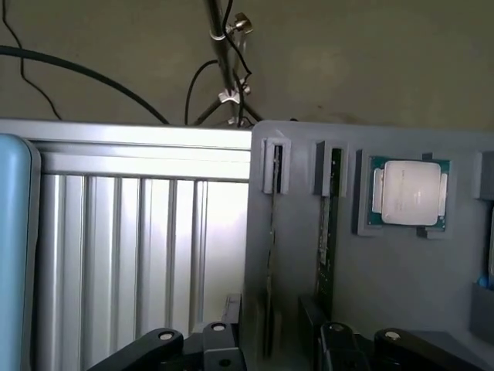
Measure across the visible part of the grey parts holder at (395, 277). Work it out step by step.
Actual span ≈ 16.9 cm
Opposite edges: (247, 242), (486, 243)
Apparent span = √((486 − 247)² + (243 − 242)²) = 239 px
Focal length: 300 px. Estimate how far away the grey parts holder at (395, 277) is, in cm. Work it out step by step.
Distance from the camera = focal length × actual span ÷ apparent span = 300 × 16.9 ÷ 239 = 21.2 cm
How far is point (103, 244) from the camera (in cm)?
22.0
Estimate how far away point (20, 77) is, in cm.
107.3
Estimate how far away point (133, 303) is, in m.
0.22
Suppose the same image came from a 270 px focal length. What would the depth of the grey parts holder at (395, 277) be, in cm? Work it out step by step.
Distance from the camera = focal length × actual span ÷ apparent span = 270 × 16.9 ÷ 239 = 19.1 cm
